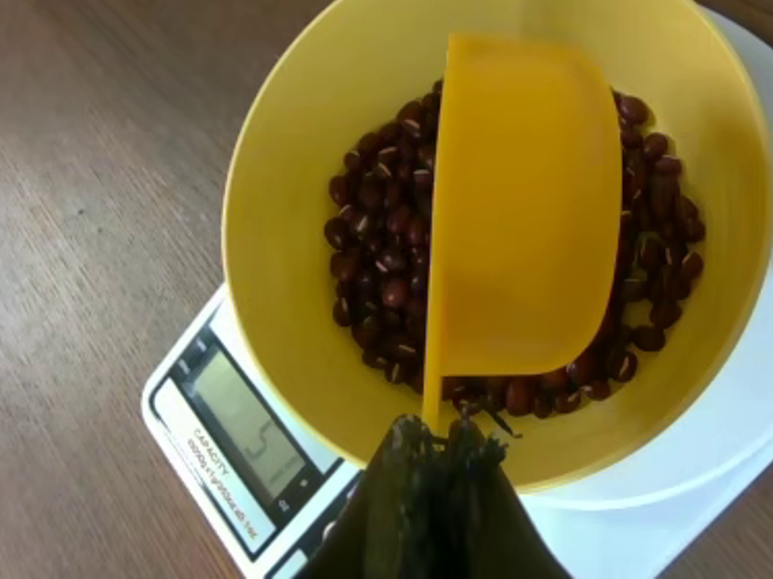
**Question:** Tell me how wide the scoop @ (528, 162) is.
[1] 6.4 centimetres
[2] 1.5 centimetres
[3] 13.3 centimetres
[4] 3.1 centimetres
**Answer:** 4

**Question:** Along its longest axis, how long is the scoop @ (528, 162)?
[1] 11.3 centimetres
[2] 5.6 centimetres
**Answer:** 2

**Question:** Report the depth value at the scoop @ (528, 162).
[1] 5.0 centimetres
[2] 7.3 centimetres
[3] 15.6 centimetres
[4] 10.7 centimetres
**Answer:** 4

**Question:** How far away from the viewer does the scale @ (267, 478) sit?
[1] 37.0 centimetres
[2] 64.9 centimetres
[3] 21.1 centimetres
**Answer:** 3

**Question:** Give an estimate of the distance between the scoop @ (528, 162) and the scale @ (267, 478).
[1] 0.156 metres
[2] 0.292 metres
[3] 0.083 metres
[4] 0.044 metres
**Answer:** 1

